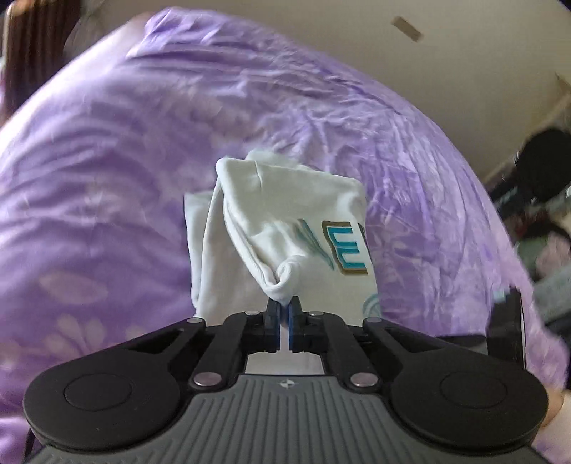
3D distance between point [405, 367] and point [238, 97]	50 centimetres
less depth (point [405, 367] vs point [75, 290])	point [405, 367]
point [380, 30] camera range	128 centimetres
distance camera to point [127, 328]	19 centimetres
